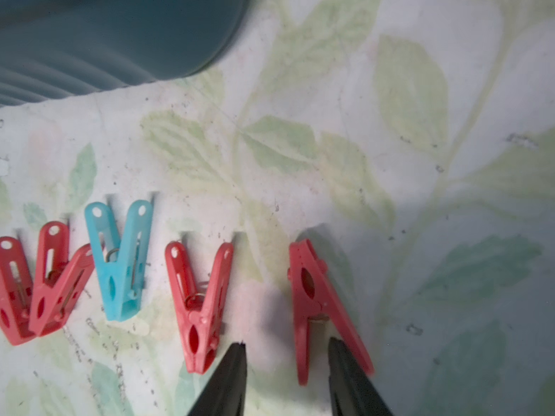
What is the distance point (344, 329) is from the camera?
9.3cm

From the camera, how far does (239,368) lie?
0.268 feet

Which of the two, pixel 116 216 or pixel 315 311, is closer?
pixel 315 311

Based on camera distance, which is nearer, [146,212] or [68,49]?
[68,49]

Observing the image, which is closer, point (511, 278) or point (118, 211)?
point (511, 278)

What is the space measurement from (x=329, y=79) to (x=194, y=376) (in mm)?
146

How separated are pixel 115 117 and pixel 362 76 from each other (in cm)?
12.5

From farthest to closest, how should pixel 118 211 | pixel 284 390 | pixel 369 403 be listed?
pixel 118 211
pixel 284 390
pixel 369 403

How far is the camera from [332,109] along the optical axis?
10.4cm

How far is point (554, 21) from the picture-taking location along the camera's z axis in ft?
0.28

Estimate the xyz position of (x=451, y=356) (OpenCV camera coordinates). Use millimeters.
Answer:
(69, 55, 92)

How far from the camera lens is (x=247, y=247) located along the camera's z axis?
112mm

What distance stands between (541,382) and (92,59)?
0.663 ft

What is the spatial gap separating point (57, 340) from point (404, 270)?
19.1 cm

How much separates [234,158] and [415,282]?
0.306ft

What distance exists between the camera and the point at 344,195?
103 millimetres

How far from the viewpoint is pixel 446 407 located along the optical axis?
9.2 centimetres

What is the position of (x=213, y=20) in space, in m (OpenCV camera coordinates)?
(-0.024, -0.066, 0.093)

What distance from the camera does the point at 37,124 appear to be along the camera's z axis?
143 mm

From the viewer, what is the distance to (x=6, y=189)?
148mm

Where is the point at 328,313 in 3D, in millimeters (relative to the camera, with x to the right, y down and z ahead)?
(20, 39, 93)

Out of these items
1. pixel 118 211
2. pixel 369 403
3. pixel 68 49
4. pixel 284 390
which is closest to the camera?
pixel 369 403

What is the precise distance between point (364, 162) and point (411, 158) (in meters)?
0.02
